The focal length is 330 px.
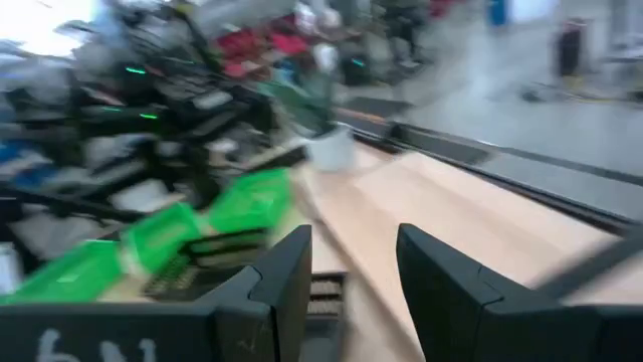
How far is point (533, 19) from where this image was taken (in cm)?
441.9

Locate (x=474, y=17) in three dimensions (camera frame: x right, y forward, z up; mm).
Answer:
(2332, 4975, 2536)

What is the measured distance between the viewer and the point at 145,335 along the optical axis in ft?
0.12

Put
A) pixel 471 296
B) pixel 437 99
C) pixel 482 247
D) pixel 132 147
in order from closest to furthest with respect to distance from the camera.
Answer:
pixel 471 296
pixel 482 247
pixel 132 147
pixel 437 99

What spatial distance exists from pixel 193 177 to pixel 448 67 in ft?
15.32

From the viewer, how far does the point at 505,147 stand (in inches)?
91.68

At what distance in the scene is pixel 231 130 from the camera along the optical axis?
79.9 centimetres

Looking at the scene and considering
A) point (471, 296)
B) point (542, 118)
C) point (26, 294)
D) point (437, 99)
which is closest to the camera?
point (471, 296)

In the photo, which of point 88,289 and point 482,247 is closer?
point 482,247

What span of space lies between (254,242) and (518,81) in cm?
380.0

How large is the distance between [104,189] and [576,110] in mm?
3117

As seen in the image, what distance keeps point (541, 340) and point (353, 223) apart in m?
0.38

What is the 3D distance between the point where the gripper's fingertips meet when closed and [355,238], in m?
0.29

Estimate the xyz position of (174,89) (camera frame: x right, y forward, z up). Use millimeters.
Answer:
(-329, 717, 204)

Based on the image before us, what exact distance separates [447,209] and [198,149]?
0.53 meters

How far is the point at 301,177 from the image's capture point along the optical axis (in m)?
0.72

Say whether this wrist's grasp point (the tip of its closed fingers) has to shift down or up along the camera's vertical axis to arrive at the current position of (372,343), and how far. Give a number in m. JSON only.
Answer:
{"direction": "down", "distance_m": 0.135}

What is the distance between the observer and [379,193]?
0.48 meters

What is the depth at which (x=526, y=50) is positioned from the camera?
13.731 ft

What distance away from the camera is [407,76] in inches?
186.62

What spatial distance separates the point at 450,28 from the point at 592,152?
3769 millimetres

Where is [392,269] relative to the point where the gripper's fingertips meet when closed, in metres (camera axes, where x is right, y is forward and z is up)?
(0.060, 0.225, -0.071)

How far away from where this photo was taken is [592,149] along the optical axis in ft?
6.57

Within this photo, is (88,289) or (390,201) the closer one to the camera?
(390,201)

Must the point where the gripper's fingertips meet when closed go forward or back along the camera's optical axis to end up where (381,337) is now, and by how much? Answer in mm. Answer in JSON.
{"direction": "forward", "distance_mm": 204}

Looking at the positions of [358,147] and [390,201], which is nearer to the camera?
[390,201]

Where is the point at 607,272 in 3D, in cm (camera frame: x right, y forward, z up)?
(22.8, 25.9, -7.2)
